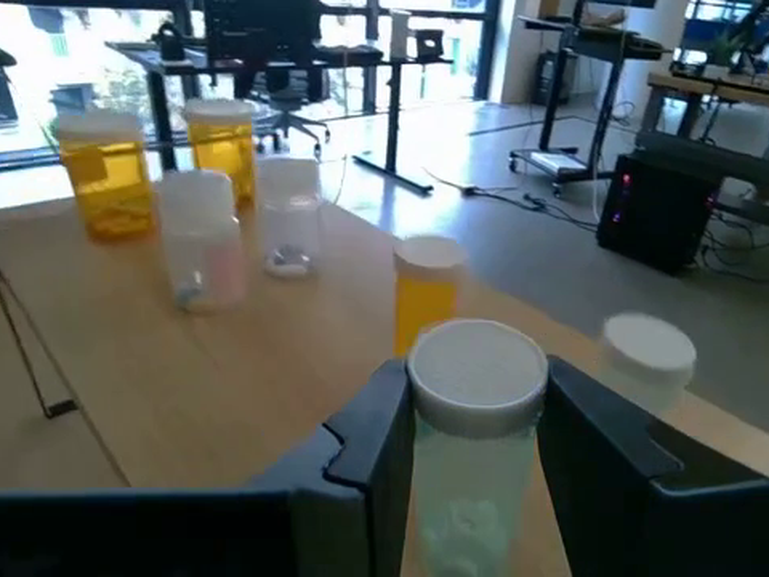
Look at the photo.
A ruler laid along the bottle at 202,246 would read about 6 centimeters.
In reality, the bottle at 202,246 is 4 centimeters wide.
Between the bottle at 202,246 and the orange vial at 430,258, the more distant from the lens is the bottle.
